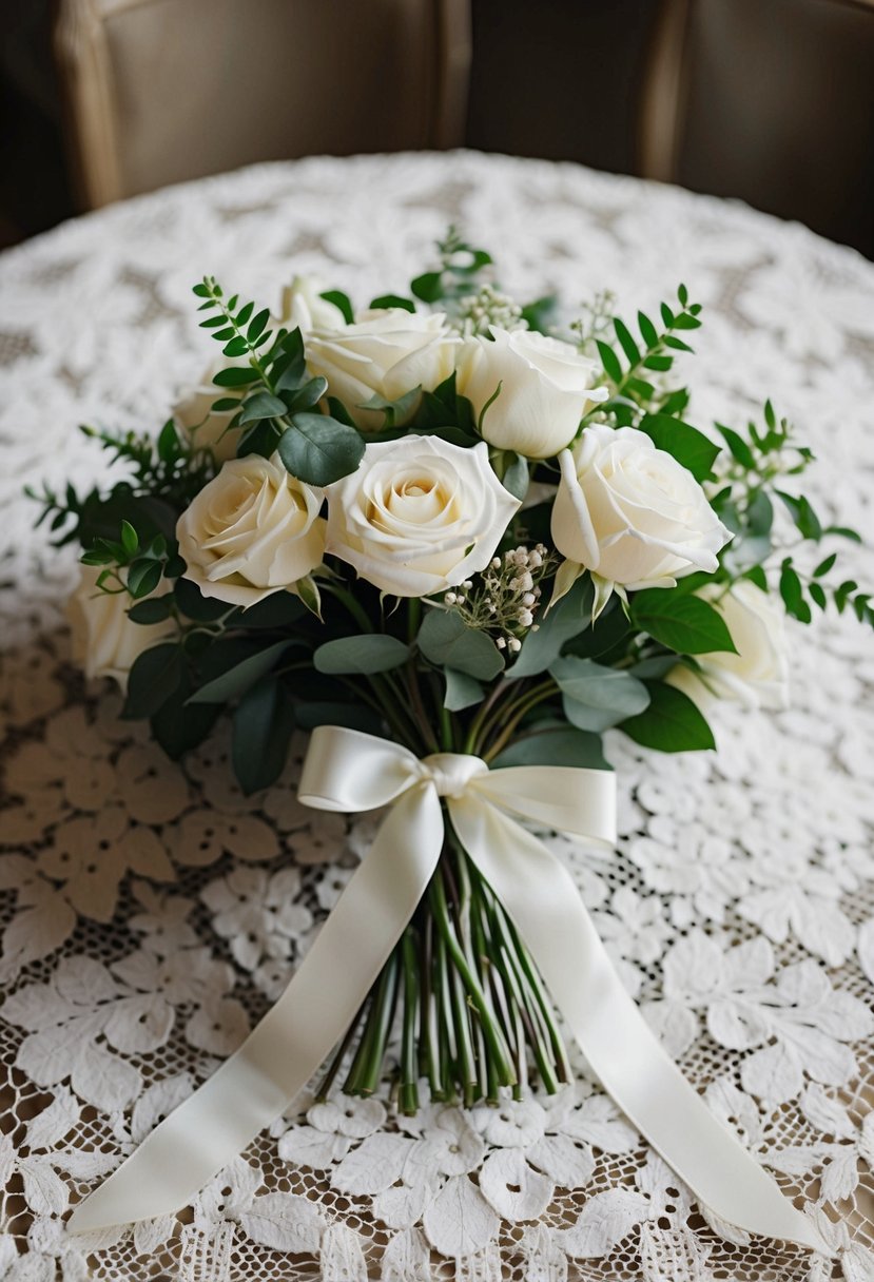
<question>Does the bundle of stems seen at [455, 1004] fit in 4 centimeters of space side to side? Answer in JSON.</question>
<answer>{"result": false}</answer>
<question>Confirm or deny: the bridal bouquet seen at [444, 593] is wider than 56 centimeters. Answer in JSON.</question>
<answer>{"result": false}</answer>
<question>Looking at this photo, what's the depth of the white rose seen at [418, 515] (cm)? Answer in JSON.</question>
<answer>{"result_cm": 65.7}</answer>
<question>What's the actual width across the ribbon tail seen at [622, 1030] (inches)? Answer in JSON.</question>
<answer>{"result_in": 1.1}</answer>
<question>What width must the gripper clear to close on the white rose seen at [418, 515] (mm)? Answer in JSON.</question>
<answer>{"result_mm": 67}</answer>
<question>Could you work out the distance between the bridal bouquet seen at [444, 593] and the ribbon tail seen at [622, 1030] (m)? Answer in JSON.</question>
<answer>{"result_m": 0.189}</answer>
